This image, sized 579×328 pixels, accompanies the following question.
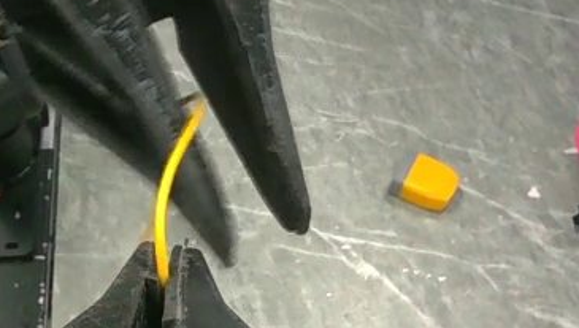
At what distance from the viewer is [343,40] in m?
0.756

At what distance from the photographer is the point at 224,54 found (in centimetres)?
15.1

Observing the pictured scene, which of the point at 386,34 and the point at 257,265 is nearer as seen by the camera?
the point at 257,265

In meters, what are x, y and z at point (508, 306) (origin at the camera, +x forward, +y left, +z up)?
(0.588, -0.176, -0.117)

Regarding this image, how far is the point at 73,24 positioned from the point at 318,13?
66.3cm

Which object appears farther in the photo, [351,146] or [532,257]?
[351,146]

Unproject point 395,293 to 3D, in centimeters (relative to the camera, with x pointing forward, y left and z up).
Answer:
(58.1, -8.5, -10.7)

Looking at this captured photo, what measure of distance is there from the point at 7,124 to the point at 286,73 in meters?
0.304

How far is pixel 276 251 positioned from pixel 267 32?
1.481 feet

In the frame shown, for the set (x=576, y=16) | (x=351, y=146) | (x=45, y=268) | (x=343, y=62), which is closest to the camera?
(x=45, y=268)

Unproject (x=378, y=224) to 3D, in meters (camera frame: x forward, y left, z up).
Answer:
(0.619, -0.075, -0.053)

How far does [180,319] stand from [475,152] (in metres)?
0.618

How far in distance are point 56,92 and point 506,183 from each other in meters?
0.555

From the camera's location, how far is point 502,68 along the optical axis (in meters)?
0.756

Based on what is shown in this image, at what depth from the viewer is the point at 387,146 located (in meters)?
0.674

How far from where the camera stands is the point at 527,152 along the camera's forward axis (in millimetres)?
690

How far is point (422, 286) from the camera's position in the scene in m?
0.588

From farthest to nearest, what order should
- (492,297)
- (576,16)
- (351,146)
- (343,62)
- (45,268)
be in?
(576,16)
(343,62)
(351,146)
(492,297)
(45,268)

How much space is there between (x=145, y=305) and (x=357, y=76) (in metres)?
0.638

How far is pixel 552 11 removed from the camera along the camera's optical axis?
2.701ft

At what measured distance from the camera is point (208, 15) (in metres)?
0.150

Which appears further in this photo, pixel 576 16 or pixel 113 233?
pixel 576 16

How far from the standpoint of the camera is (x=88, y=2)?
13.1cm
